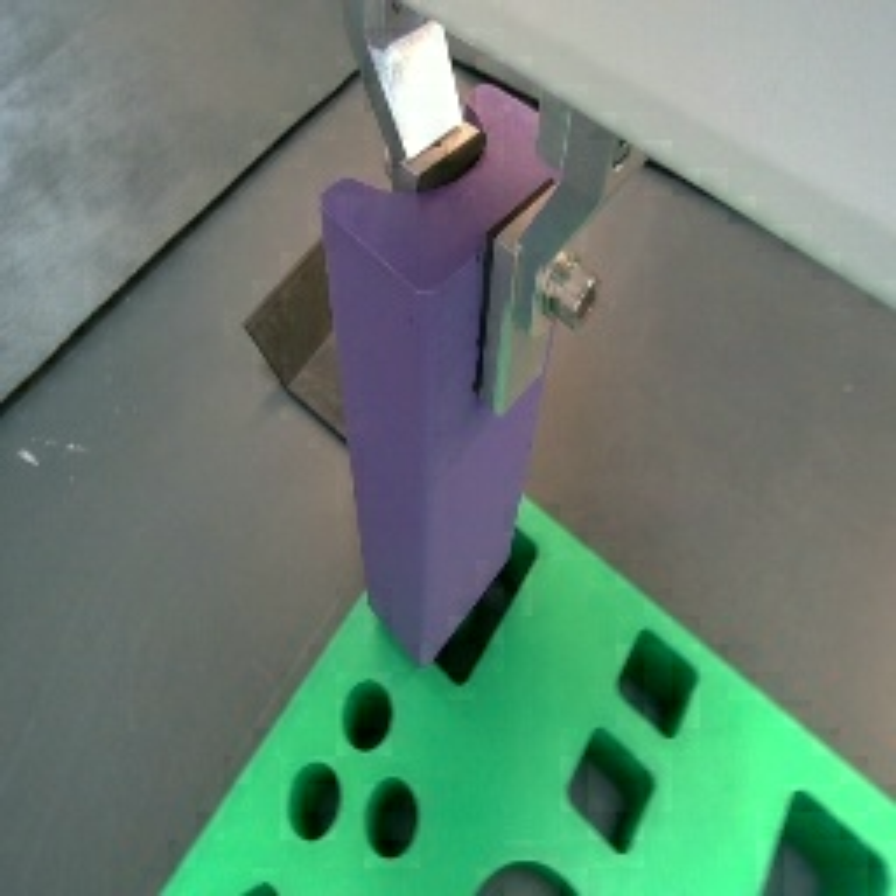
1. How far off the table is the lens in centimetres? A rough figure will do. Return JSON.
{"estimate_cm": 29}
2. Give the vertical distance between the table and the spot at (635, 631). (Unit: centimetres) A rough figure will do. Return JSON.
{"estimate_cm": 5}
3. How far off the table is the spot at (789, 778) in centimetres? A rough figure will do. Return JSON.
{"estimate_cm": 5}
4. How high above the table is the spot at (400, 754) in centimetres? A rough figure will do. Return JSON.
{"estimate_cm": 5}
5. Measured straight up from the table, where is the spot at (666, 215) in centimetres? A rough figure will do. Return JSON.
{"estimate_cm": 0}
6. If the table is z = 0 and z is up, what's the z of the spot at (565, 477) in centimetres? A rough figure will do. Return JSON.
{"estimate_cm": 0}
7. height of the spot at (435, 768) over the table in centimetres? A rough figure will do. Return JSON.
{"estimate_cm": 5}
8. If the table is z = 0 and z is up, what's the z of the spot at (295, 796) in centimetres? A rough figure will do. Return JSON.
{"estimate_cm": 4}
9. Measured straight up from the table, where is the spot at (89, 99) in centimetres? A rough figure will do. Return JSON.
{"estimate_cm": 7}
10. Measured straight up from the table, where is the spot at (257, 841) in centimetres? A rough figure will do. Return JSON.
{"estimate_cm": 5}
